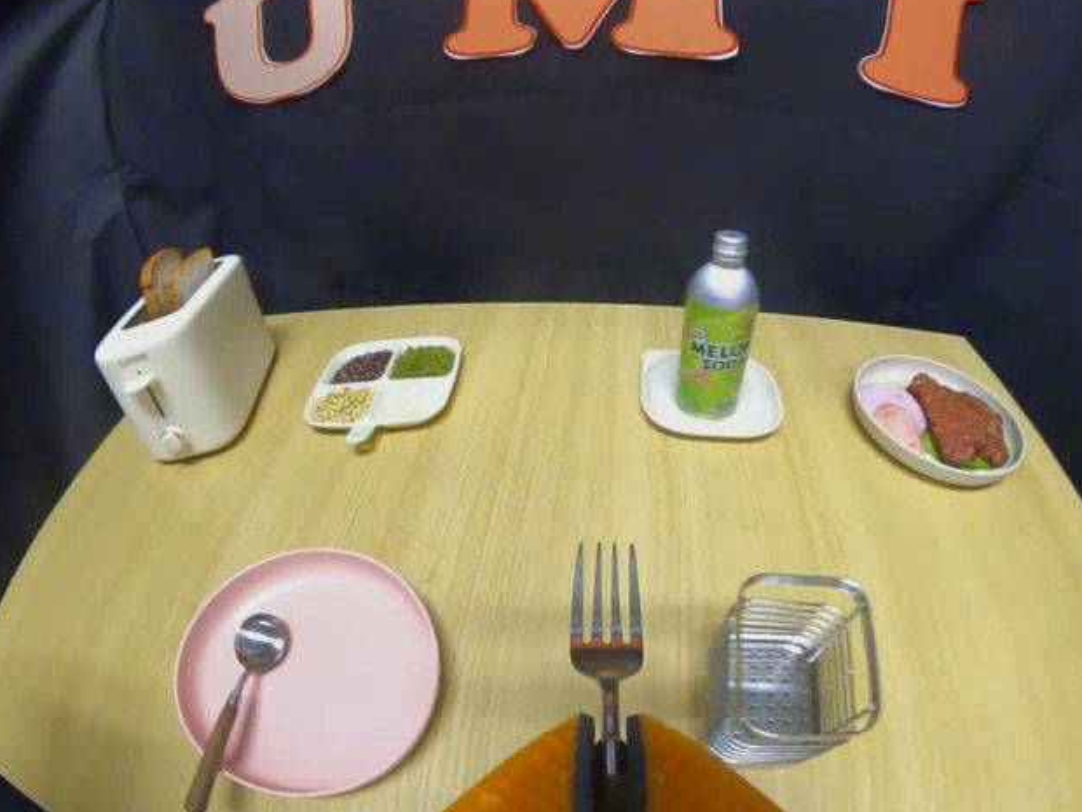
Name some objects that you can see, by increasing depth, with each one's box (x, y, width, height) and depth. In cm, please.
1. pink plate: [175, 548, 265, 248]; 32.6 cm
2. metal wire basket: [705, 573, 175, 194]; 33.9 cm
3. green bottle: [675, 231, 84, 188]; 42.1 cm
4. white toaster: [94, 255, 182, 206]; 42.3 cm
5. brown meat: [906, 374, 103, 94]; 47.5 cm
6. white divided dish: [304, 337, 160, 107]; 52.7 cm
7. white divided dish: [640, 349, 144, 91]; 52.8 cm

